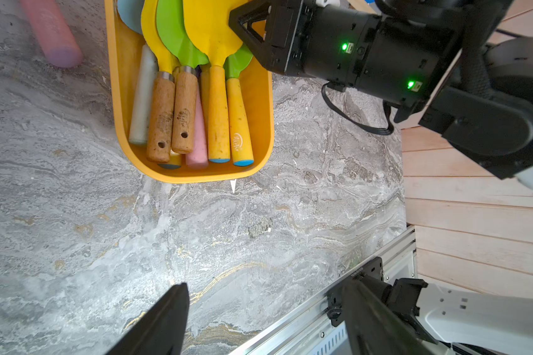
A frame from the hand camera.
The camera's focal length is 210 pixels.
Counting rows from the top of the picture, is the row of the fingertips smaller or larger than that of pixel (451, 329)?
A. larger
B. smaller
B

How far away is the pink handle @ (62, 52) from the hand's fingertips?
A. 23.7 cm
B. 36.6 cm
A

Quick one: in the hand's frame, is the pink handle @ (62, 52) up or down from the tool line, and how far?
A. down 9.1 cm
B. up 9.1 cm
B

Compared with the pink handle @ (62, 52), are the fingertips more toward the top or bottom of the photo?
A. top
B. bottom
B

